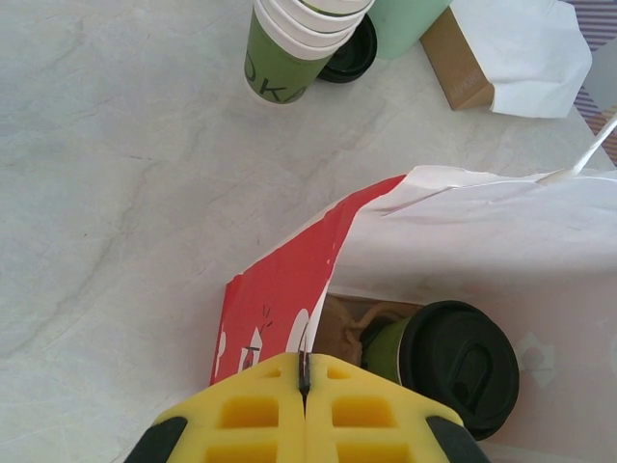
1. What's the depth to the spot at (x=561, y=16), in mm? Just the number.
502
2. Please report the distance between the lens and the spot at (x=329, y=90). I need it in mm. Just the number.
418
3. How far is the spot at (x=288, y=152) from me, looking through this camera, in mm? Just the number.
381
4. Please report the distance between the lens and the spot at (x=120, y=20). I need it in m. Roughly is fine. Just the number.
0.35
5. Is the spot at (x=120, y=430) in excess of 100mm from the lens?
yes
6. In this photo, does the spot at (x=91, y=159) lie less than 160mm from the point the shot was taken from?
no
